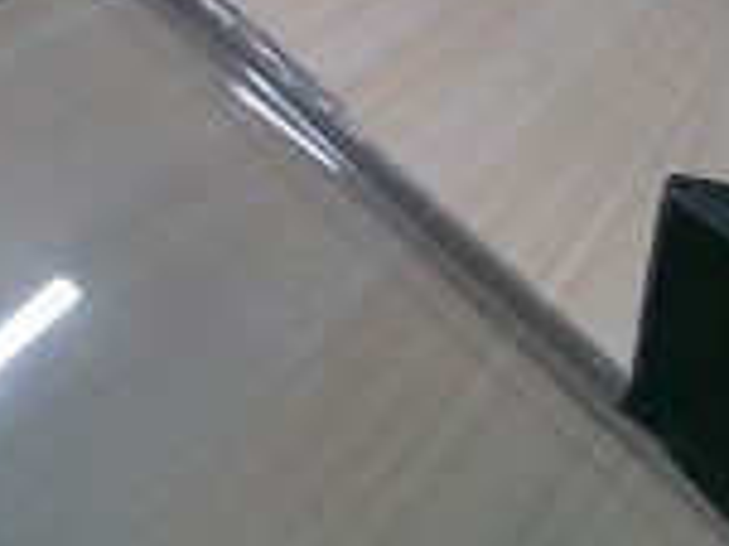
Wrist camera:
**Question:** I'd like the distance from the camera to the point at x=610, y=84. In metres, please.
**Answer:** 0.255

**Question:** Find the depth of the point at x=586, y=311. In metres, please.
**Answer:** 0.216

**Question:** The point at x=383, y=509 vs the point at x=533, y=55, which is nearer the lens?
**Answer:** point at x=383, y=509

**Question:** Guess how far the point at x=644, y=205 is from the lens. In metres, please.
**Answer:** 0.238

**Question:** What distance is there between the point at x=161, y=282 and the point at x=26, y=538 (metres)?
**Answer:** 0.049

